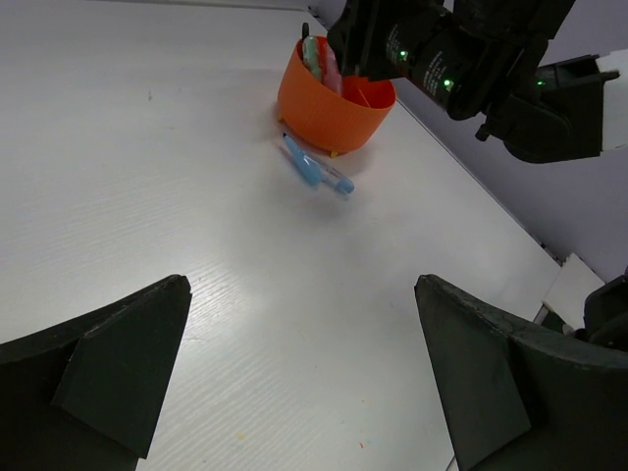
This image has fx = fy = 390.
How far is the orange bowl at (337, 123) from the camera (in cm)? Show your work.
Physical size ≈ 13.6 cm
Edges: (281, 82), (378, 125)
Size in the image = sqrt((378 - 281)^2 + (125 - 82)^2) = 106 px
Depth = focal length * physical size / size in the image = 390 * 13.6 / 106 = 50.0 cm
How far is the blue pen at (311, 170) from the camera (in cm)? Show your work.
Physical size ≈ 3.0 cm
Edges: (306, 179), (319, 160)
Size in the image = sqrt((319 - 306)^2 + (179 - 160)^2) = 23 px
Depth = focal length * physical size / size in the image = 390 * 3.0 / 23 = 50.9 cm
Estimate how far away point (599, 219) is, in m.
0.64
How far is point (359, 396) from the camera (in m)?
0.35
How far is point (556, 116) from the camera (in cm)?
28.0
